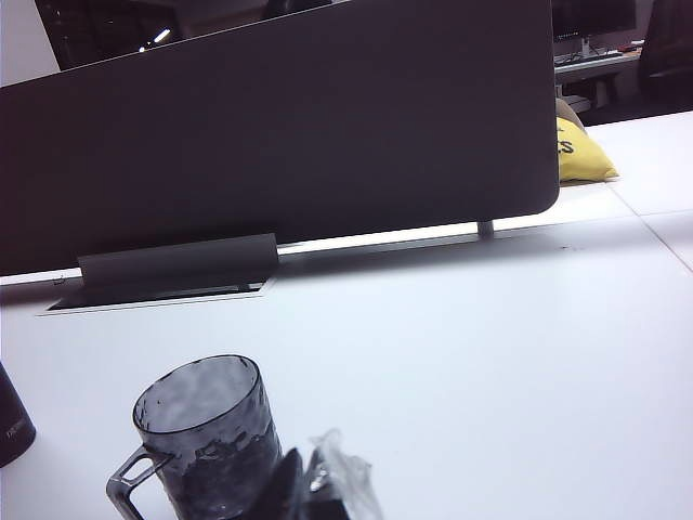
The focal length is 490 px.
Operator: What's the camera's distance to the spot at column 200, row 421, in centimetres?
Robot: Somewhere near 34.5 cm.
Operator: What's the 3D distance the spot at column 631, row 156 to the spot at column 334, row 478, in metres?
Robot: Looks like 0.918 m.
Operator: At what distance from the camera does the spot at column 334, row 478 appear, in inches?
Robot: Maybe 13.5 in.
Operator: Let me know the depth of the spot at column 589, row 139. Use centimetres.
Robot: Maybe 90.0 cm.
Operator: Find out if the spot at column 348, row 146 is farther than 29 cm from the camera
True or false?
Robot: True
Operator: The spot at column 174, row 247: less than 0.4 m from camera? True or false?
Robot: False
